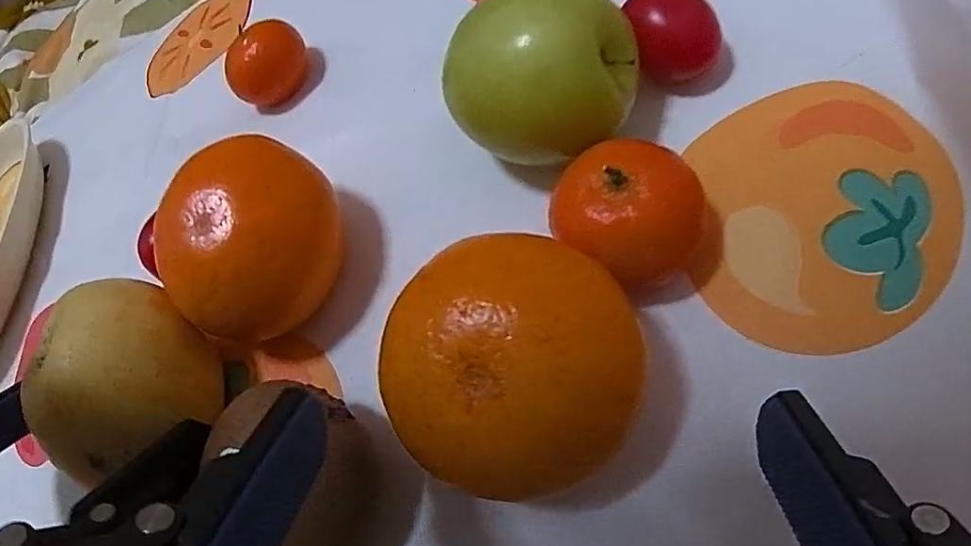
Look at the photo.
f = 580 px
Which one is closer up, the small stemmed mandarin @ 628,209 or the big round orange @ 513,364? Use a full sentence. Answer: In the depth comparison of the small stemmed mandarin @ 628,209 and the big round orange @ 513,364, the closer one is the big round orange.
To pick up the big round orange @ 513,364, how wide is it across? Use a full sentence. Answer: The estimated width of the big round orange @ 513,364 is 5.5 cm.
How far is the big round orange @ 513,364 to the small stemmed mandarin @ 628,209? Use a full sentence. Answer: A string stretched from the big round orange @ 513,364 to the small stemmed mandarin @ 628,209 would measure 4.6 cm.
